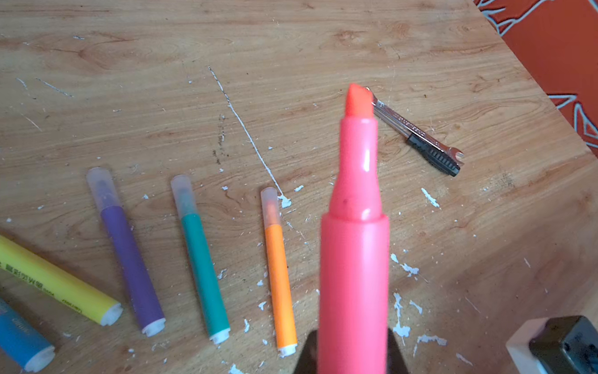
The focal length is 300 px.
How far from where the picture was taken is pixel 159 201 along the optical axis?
0.286 m

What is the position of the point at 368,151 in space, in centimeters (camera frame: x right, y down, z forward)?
(1.6, -0.7, 6.5)

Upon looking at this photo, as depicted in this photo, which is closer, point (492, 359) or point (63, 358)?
point (63, 358)

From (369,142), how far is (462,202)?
0.342 m

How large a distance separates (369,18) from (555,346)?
0.468 m

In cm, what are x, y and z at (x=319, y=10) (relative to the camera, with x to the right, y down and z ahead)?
(3.5, -25.2, 45.0)

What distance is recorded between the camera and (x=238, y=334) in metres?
0.252

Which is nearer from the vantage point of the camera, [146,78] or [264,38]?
[146,78]

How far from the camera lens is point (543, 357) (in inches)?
6.40

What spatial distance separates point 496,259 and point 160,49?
0.444 m

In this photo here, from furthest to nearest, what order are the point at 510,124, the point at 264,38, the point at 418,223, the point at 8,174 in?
1. the point at 510,124
2. the point at 264,38
3. the point at 418,223
4. the point at 8,174

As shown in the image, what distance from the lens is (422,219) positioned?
32.8 cm

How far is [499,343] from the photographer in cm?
28.3

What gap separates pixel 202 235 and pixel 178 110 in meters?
0.133

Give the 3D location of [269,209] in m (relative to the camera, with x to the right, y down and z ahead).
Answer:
(-0.024, 0.019, 0.289)

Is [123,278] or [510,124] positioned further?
[510,124]

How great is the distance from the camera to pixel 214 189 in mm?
300

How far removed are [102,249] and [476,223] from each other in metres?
0.375

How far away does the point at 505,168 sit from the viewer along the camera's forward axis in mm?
389

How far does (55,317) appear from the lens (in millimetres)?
239

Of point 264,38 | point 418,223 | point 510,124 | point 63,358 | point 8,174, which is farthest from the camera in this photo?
point 510,124

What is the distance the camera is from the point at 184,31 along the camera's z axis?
14.83 inches

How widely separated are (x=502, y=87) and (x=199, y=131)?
0.490 meters
